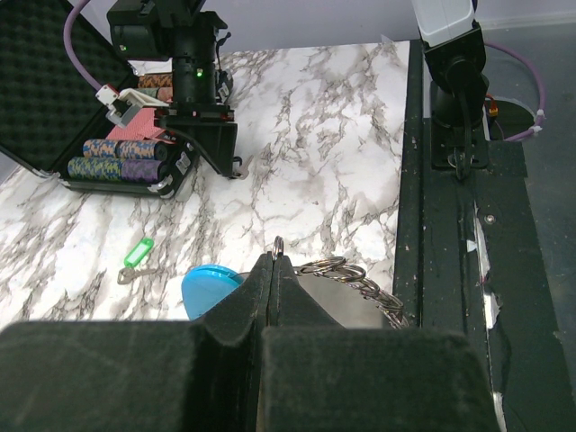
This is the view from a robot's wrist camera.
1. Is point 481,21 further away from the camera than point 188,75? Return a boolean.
True
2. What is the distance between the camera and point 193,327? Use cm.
4.0 cm
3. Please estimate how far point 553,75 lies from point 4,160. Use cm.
96.5 cm
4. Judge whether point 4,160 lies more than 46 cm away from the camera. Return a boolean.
True
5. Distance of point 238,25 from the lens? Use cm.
77.3 cm
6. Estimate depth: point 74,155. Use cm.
59.2 cm
